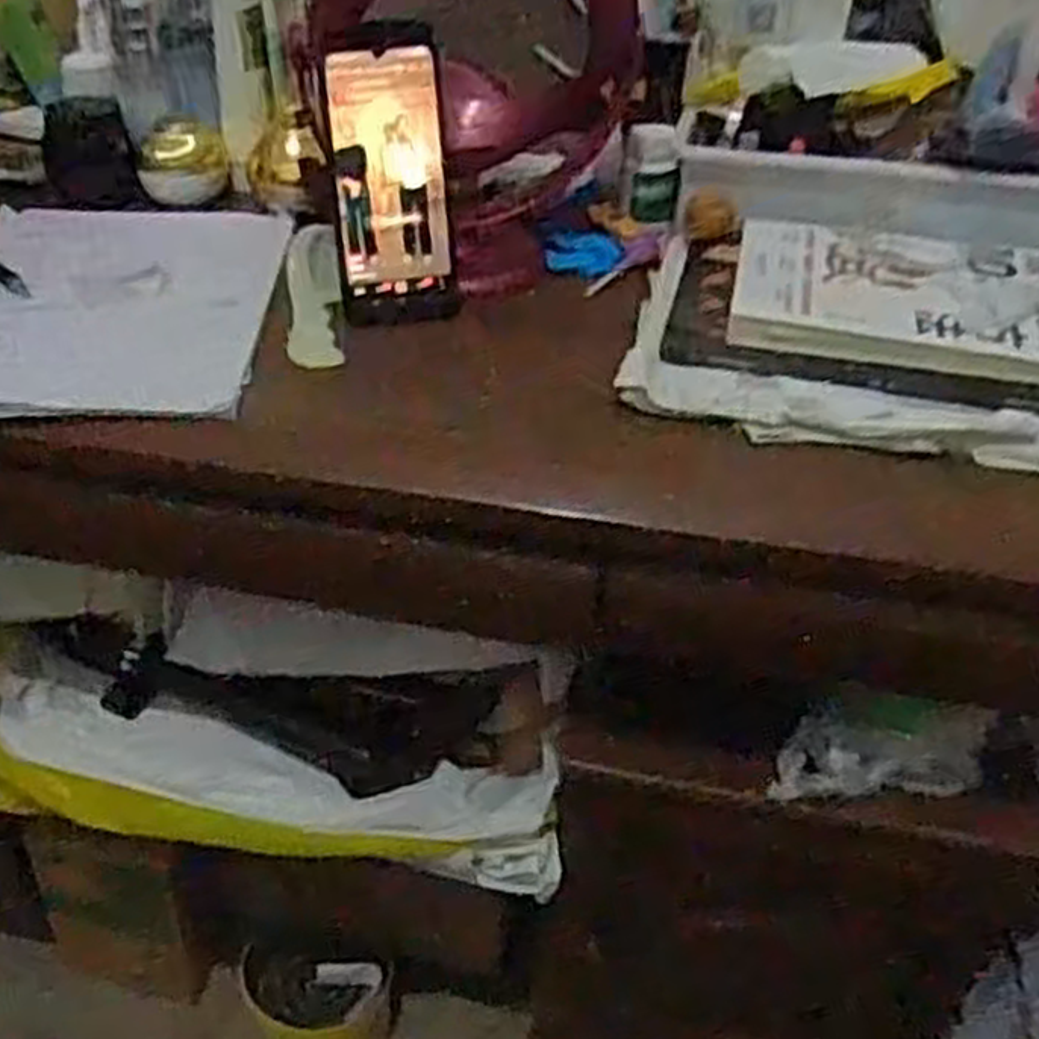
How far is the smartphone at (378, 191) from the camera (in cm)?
75.0
